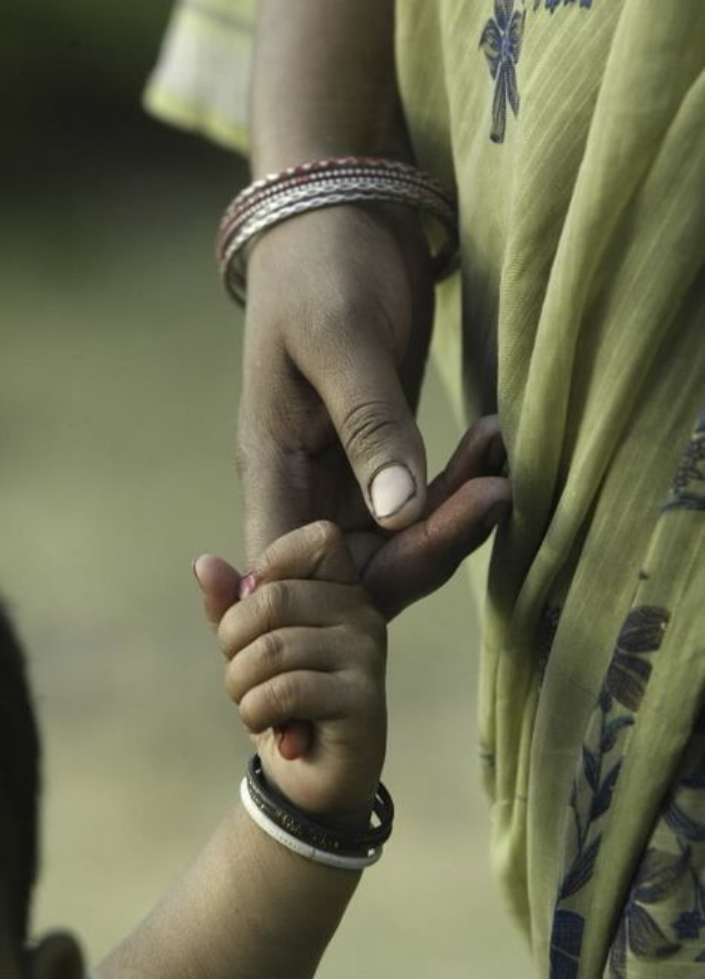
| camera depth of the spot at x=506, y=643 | 0.66 metres |
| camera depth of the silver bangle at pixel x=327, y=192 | 0.73 metres |
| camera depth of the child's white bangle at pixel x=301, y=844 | 0.65 metres |
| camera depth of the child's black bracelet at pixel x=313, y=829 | 0.65 metres |
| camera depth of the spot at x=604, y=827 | 0.61 metres |
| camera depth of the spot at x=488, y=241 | 0.69 metres |
